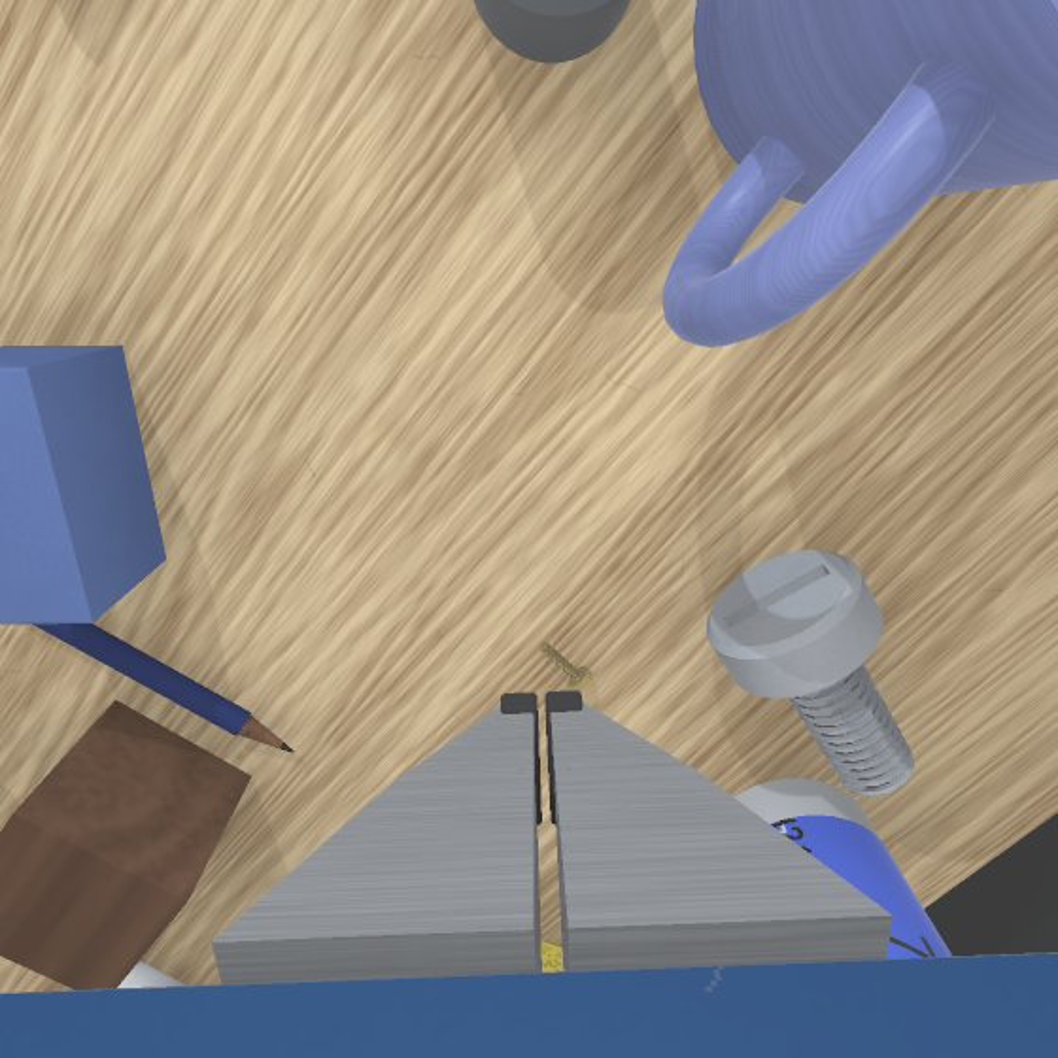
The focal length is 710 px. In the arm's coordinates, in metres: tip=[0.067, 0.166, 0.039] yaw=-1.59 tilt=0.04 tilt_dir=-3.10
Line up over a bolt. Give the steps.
Bolt: pixel (577, 675)
Going straight down, the gripper lands at: (532, 512)
Offset right in the image ≈ 0.011 m
Offset up in the image ≈ -0.046 m
Image right, in the arm's axes = (cos(yaw), sin(yaw)) = (cos(-1.59), sin(-1.59)) = (-0.019, -1.000)
Image up, in the arm's axes = (-sin(yaw), cos(yaw)) = (1.000, -0.019)
Move = offset right × image right + offset up × image up = 0.011 × (-0.019, -1.000) + (-0.046) × (1.000, -0.019) = (-0.046, -0.010) m
Target = tip + move = (0.067, 0.166) + (-0.046, -0.010) = (0.021, 0.156) m
Distance to move = √((-0.046)² + (-0.010)²) = 0.047 m
Already lined up (within 0.02 m)? 0.047 ≥ 0.02, so no
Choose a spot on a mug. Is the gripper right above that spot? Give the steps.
Mug: pixel (817, 116)
Going straight down, the gripper lands at: (532, 512)
Offset right in the image ≈ 0.045 m
Offset up in the image ≈ 0.079 m
Image right, in the arm's axes = (cos(yaw), sin(yaw)) = (cos(-1.59), sin(-1.59)) = (-0.019, -1.000)
Image up, in the arm's axes = (-sin(yaw), cos(yaw)) = (1.000, -0.019)
Move = offset right × image right + offset up × image up = 0.045 × (-0.019, -1.000) + 0.079 × (1.000, -0.019) = (0.078, -0.047) m
Target = tip + move = (0.067, 0.166) + (0.078, -0.047) = (0.145, 0.119) m
Distance to move = √(0.078² + (-0.047)²) = 0.091 m
Lined up (within 0.02 m)? 0.091 ≥ 0.02, so no
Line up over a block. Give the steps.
Block: pixel (70, 486)
Going straight down, the gripper lands at: (532, 512)
Offset right in the image ≈ -0.093 m
Offset up in the image ≈ 0.020 m
Image right, in the arm's axes = (cos(yaw), sin(yaw)) = (cos(-1.59), sin(-1.59)) = (-0.019, -1.000)
Image up, in the arm's axes = (-sin(yaw), cos(yaw)) = (1.000, -0.019)
Move = offset right × image right + offset up × image up = -0.093 × (-0.019, -1.000) + 0.020 × (1.000, -0.019) = (0.022, 0.093) m
Target = tip + move = (0.067, 0.166) + (0.022, 0.093) = (0.089, 0.259) m
Distance to move = √(0.022² + 0.093²) = 0.096 m
Already lined up (within 0.02 m)? 0.096 ≥ 0.02, so no
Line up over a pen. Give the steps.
Pen: pixel (163, 681)
Going straight down, the gripper lands at: (532, 512)
Offset right in the image ≈ -0.099 m
Offset up in the image ≈ -0.041 m
Image right, in the arm's axes = (cos(yaw), sin(yaw)) = (cos(-1.59), sin(-1.59)) = (-0.019, -1.000)
Image up, in the arm's axes = (-sin(yaw), cos(yaw)) = (1.000, -0.019)
Move = offset right × image right + offset up × image up = -0.099 × (-0.019, -1.000) + (-0.041) × (1.000, -0.019) = (-0.039, 0.100) m
Target = tip + move = (0.067, 0.166) + (-0.039, 0.100) = (0.028, 0.266) m
Distance to move = √((-0.039)² + 0.100²) = 0.107 m
Already lined up (within 0.02 m)? 0.107 ≥ 0.02, so no
